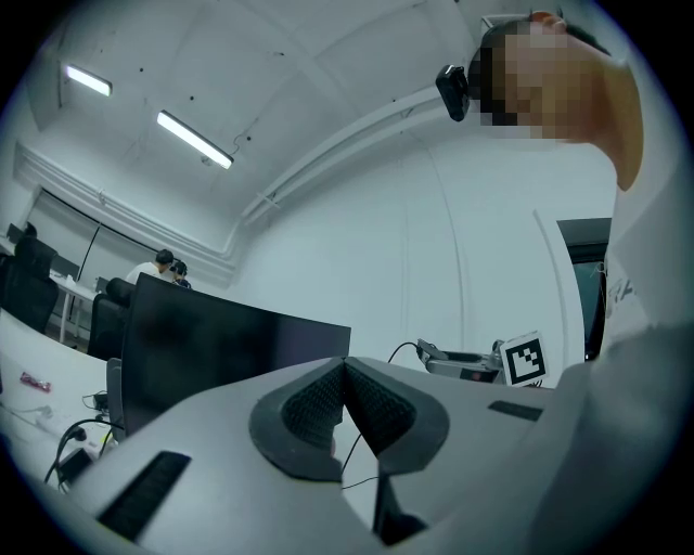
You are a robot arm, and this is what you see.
- the surface at (333, 287) camera distance: 4.2 feet
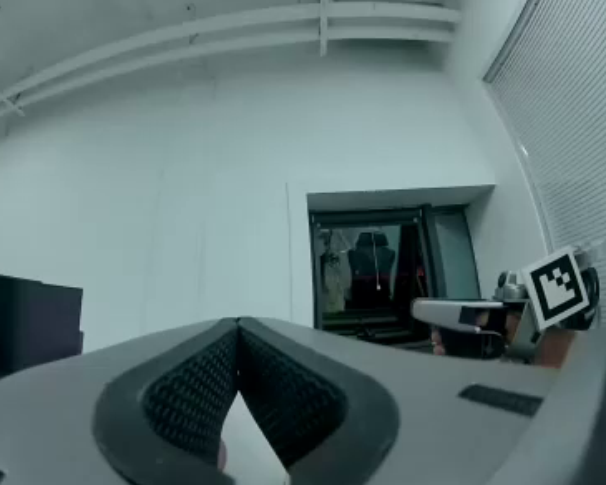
- the surface at (205, 163) camera distance: 4.6 feet
